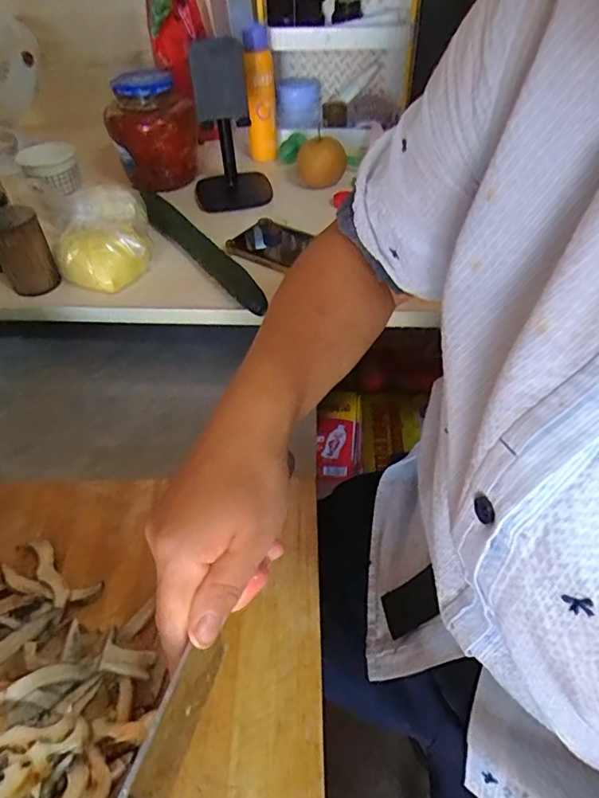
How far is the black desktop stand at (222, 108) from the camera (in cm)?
65.1
